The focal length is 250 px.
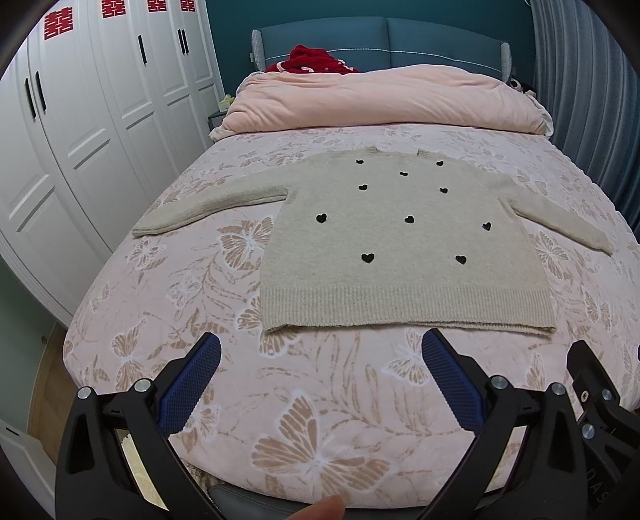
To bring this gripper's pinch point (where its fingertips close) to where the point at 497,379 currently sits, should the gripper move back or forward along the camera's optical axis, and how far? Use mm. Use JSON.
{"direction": "back", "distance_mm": 68}

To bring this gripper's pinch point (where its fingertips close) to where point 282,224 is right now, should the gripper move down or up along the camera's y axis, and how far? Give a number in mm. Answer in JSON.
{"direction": "up", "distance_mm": 101}

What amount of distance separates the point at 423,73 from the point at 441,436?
1.480m

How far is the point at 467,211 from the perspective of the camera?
0.426 meters

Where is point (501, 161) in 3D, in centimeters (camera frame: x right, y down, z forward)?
(61.9, -33.8, 62.0)

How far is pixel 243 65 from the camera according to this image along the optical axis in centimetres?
149.8

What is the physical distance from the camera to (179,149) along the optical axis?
1.361 metres

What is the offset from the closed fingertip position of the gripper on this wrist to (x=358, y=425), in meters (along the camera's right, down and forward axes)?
(0.042, 0.143, 0.090)

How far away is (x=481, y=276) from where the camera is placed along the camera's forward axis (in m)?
0.320

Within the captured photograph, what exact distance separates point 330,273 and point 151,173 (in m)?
1.391

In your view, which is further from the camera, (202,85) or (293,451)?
(202,85)

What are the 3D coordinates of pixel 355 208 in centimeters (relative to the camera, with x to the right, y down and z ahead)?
(7.0, -10.0, 46.3)

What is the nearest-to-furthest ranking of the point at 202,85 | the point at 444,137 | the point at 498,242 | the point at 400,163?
the point at 498,242 < the point at 400,163 < the point at 444,137 < the point at 202,85

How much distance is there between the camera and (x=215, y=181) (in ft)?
2.101

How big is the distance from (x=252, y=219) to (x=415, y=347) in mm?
388

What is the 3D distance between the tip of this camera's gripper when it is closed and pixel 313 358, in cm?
17.3

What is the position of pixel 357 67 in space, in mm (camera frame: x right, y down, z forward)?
(256, -1310, 1285)

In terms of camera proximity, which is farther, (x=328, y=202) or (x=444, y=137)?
(x=444, y=137)

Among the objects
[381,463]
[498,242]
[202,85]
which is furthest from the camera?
[202,85]

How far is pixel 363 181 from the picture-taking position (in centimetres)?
53.4

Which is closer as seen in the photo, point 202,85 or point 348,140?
point 348,140

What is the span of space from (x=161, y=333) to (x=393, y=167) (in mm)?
615

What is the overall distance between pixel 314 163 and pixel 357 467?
63.3 centimetres

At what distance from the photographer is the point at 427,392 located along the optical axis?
232mm

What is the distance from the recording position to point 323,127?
2.901 ft

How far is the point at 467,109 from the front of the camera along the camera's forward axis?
817 mm

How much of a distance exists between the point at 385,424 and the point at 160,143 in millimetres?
1683
